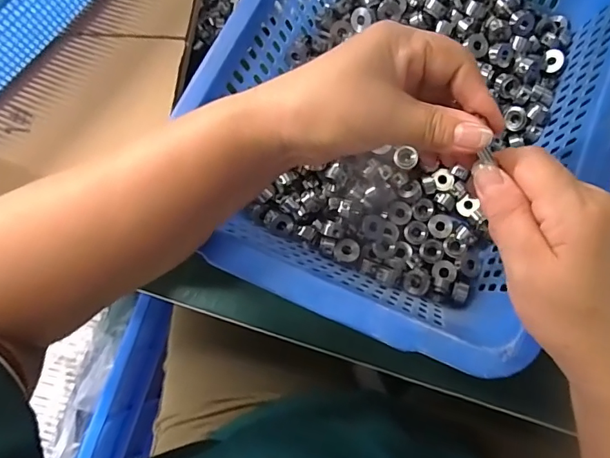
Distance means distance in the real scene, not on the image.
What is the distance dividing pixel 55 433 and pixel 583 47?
833mm

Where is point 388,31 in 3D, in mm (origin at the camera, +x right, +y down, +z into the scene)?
(43, -100, 226)

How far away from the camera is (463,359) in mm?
265

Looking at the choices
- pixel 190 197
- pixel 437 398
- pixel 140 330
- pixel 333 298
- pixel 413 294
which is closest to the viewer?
pixel 190 197

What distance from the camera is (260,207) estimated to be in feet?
1.29

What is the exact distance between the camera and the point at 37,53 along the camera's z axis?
1.284ft

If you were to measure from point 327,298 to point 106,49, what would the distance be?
0.919 ft

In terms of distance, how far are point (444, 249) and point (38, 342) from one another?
273 millimetres

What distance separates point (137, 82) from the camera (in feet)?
1.27

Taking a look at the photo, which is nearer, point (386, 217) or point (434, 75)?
point (434, 75)

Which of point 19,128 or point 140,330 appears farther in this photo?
point 140,330

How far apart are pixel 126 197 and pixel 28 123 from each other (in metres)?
0.20

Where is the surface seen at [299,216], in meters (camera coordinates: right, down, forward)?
(-0.002, -0.011, 0.374)

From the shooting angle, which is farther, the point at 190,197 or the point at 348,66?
the point at 190,197

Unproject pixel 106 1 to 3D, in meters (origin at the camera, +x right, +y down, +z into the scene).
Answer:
(-0.167, -0.195, 0.412)

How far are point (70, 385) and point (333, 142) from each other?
697mm

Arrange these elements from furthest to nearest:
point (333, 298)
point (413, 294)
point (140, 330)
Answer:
point (140, 330) > point (413, 294) > point (333, 298)

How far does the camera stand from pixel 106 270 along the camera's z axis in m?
0.28

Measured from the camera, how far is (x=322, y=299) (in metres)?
0.29

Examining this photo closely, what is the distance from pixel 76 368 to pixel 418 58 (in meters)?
0.73

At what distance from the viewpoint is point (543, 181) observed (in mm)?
214

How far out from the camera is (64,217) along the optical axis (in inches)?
10.39

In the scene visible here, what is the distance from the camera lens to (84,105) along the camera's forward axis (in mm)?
393
